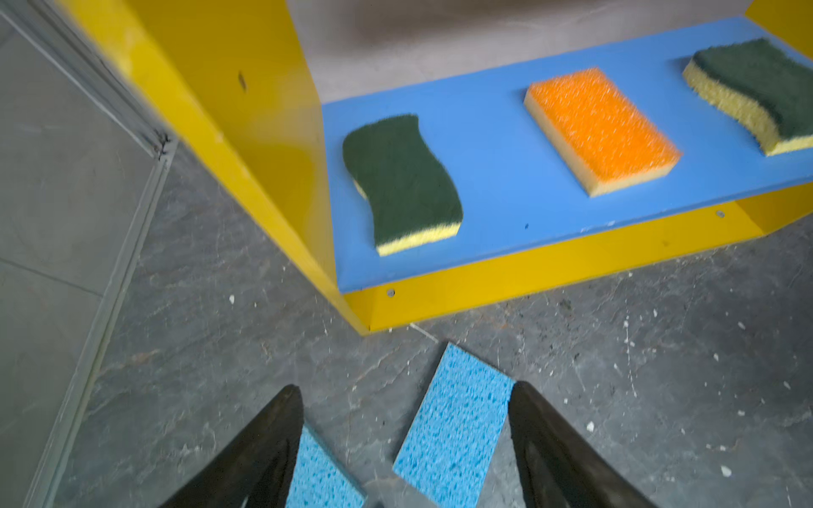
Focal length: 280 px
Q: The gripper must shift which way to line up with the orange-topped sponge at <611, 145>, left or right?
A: right
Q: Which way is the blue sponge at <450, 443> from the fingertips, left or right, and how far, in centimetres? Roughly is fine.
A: right: 4 cm
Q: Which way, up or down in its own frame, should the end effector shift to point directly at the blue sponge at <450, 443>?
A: down
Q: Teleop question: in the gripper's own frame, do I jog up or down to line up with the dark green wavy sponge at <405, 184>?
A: up
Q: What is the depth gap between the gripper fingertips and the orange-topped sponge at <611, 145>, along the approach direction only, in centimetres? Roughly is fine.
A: 17 cm
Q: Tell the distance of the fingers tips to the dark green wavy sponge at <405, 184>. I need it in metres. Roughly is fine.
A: 0.15 m
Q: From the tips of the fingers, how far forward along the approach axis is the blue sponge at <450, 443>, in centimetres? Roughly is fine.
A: 10 cm
